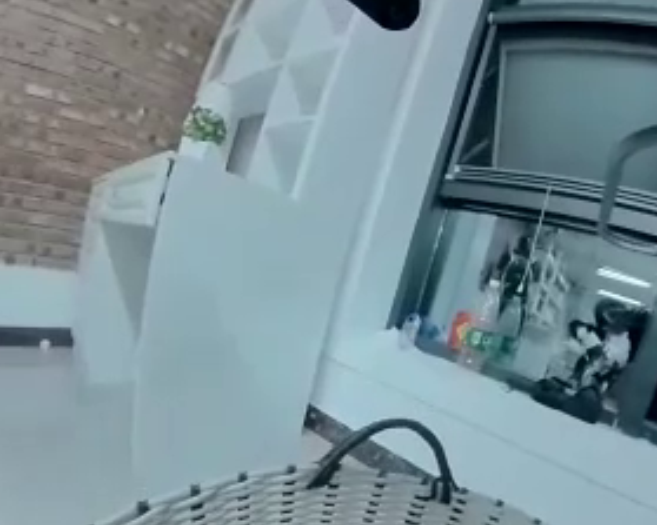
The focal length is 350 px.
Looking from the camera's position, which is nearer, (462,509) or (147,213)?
(462,509)

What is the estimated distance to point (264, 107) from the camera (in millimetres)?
1702

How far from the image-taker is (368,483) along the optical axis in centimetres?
27.6

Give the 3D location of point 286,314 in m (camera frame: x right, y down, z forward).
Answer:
(-0.127, 0.149, 1.053)

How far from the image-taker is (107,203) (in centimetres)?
112.8

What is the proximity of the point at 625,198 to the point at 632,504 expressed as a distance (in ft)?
3.04

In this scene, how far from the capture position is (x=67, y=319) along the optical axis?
151.0 cm

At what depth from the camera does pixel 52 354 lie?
137.4 centimetres

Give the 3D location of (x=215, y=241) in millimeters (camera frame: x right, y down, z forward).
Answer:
(-269, -57, 870)

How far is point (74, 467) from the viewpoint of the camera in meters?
0.72

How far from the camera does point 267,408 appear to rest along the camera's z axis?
1.05 m

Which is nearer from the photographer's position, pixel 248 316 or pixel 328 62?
pixel 248 316

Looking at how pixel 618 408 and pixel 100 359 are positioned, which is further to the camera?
pixel 100 359

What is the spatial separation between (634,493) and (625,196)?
903 millimetres

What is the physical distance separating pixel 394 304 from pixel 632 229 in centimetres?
89.9

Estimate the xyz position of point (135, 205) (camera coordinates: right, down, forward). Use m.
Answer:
(-0.476, -0.157, 0.879)

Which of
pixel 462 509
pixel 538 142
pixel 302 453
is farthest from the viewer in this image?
pixel 538 142

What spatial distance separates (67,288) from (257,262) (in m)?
1.17

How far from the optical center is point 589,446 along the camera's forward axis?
708 mm

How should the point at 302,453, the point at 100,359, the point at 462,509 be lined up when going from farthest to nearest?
the point at 100,359 → the point at 302,453 → the point at 462,509

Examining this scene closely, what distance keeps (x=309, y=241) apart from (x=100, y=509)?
0.88 m

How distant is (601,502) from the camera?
1.861 feet

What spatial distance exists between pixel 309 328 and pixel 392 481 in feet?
2.83
